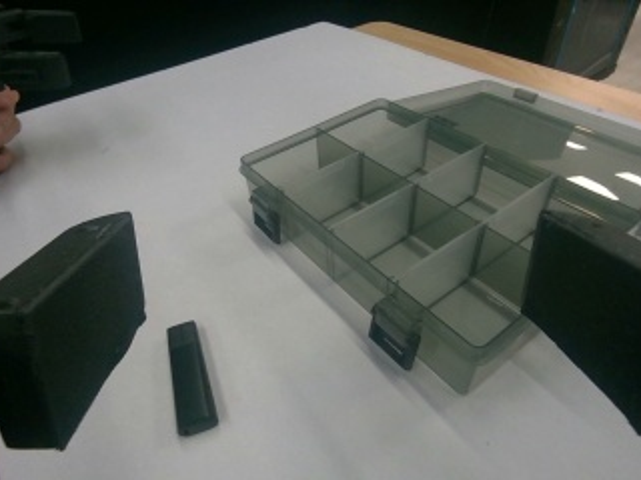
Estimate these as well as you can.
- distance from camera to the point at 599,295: 80 mm
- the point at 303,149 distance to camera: 317 mm
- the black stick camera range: 206 mm
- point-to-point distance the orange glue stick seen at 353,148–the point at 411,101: Not found
